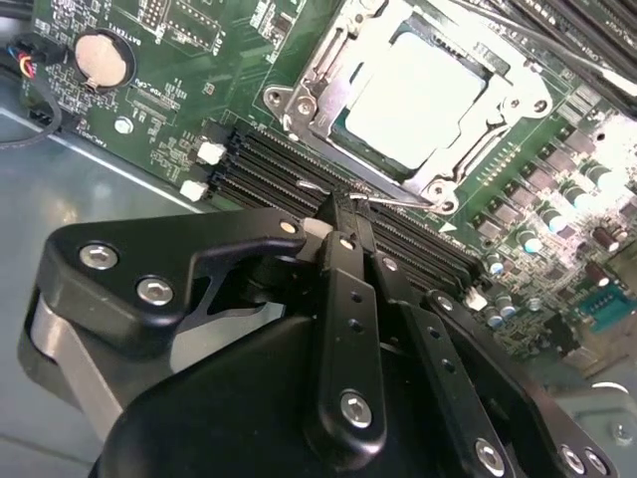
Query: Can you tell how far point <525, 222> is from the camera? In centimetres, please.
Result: 19.1cm
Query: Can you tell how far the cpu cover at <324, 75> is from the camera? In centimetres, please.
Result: 15.3cm
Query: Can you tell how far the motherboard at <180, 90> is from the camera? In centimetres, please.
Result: 16.5cm
